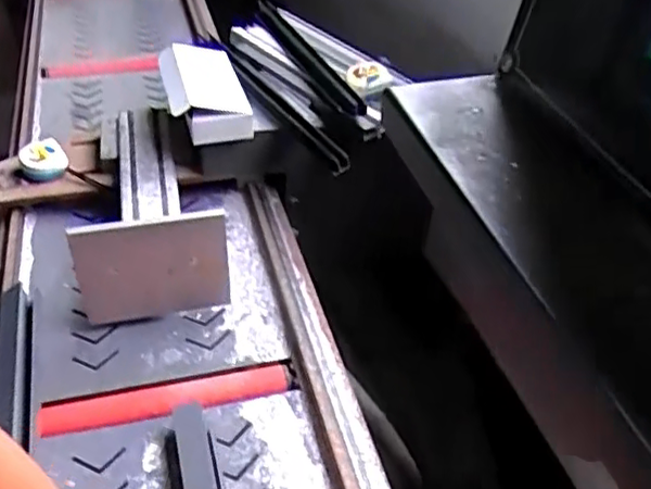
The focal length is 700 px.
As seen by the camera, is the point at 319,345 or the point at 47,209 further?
the point at 47,209

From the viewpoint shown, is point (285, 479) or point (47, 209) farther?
point (47, 209)

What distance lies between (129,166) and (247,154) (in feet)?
0.638

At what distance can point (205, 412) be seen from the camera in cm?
79.8

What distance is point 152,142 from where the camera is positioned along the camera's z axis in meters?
1.108

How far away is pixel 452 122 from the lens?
37.4 centimetres

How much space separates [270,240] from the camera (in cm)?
105.3

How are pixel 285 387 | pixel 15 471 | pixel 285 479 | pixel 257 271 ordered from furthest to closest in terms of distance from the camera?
pixel 257 271
pixel 285 387
pixel 285 479
pixel 15 471

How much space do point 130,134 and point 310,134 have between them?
31.3 centimetres

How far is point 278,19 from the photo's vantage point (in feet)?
4.746

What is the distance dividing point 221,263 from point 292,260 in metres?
0.174

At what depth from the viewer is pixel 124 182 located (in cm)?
102.3

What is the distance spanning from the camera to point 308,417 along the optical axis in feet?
2.624

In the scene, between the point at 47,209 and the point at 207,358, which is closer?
the point at 207,358

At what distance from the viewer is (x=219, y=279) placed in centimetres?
88.2

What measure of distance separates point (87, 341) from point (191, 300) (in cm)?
14.2

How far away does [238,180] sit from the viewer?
3.752ft

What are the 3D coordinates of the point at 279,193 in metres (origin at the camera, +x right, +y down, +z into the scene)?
(-0.077, -0.084, 1.154)

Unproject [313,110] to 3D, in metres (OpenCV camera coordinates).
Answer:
(-0.021, -0.225, 1.169)

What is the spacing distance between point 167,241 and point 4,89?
163.2cm

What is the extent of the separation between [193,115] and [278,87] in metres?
0.235

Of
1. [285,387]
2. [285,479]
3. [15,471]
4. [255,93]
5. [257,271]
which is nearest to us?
[15,471]

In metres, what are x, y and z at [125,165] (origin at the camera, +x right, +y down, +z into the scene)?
(-0.312, -0.122, 1.074)
